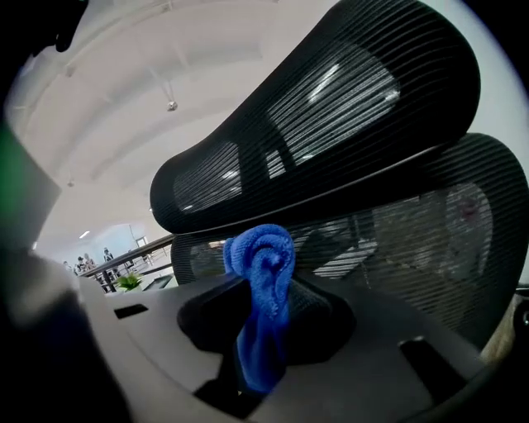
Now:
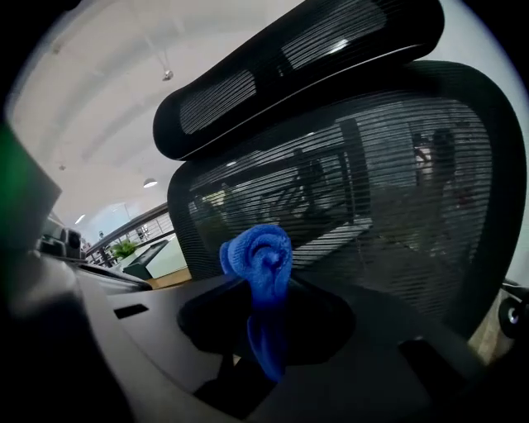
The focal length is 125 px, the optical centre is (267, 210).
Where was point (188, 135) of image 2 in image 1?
[181, 209]
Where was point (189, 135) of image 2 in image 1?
[182, 209]
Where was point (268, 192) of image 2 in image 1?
hidden
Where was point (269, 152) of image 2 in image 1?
hidden
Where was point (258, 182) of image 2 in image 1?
hidden
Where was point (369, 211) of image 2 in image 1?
moved
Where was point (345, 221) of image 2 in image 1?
moved
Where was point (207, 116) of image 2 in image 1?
[199, 193]
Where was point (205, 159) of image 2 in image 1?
[202, 230]
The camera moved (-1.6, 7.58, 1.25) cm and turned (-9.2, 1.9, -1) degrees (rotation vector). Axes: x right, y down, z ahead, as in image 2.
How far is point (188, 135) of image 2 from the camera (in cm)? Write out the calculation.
Match in image 1: (181, 209)
Lens distortion: too large to triangulate
Estimated depth ≈ 14.8 cm
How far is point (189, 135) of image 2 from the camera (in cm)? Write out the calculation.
Match in image 1: (182, 209)
Lens distortion: too large to triangulate
Estimated depth ≈ 14.7 cm
